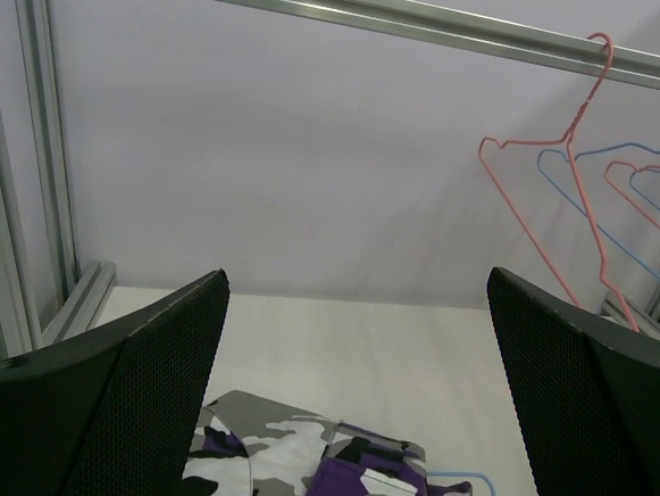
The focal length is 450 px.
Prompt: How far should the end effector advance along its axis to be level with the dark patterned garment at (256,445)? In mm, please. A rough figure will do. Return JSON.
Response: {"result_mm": 34}

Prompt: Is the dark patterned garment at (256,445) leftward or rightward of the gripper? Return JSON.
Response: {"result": "left"}

